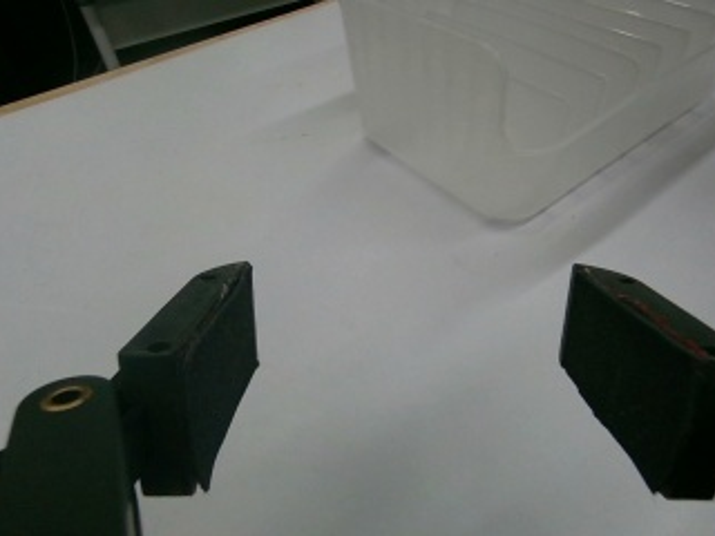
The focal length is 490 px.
[request] I'd like the distance from the camera to the bin near column 548, row 94.
A. 54.3 cm
B. 30.2 cm
C. 16.8 cm
[reply] B
[request] I'd like the distance from the camera to the spot at pixel column 454, row 450.
A. 35.7 cm
B. 17.4 cm
C. 12.2 cm
D. 24.9 cm
[reply] B
[request] I'd like the distance from the camera to the spot at pixel column 669, row 394.
A. 15.4 cm
B. 7.1 cm
[reply] B
[request] I'd like the distance from the camera to the spot at pixel column 1, row 441.
A. 53.8 cm
B. 11.4 cm
C. 32.1 cm
D. 19.1 cm
[reply] D
